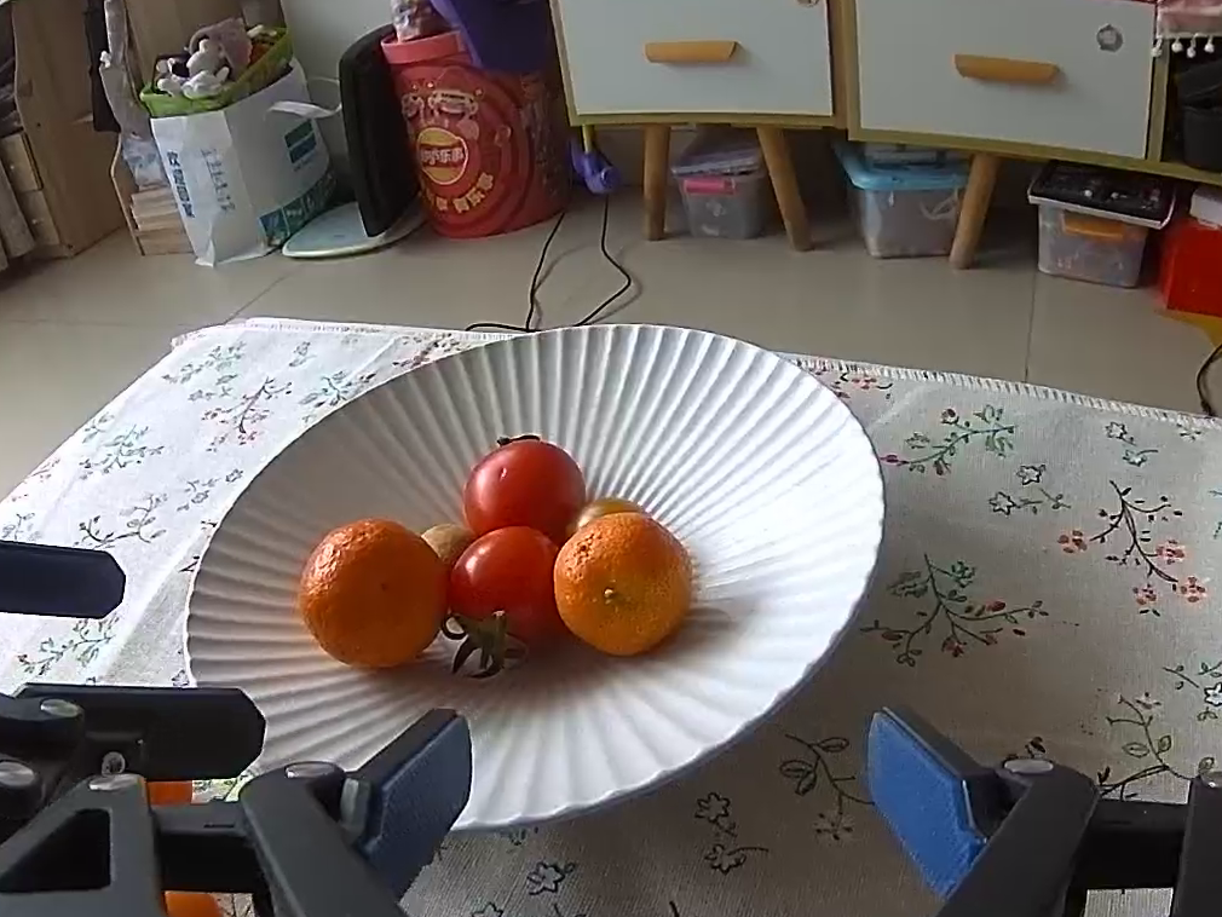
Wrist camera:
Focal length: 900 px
The orange near 618,570 is approximately 36 millimetres in width.
The distance between the camera and the orange near 618,570 comes out to 225 millimetres.
